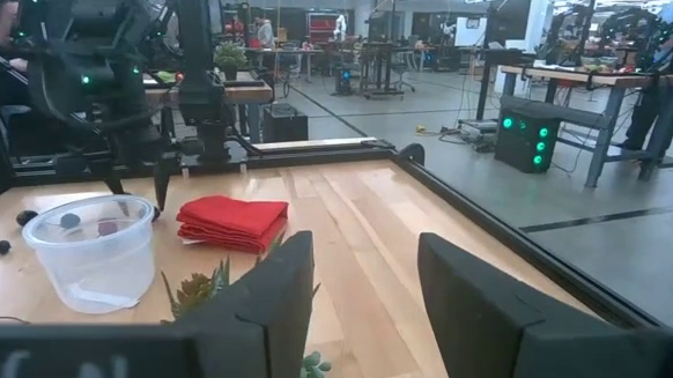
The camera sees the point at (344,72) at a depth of 4.68 metres.
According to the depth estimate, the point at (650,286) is 1.86 metres from the camera.
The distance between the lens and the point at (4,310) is 0.36 metres.
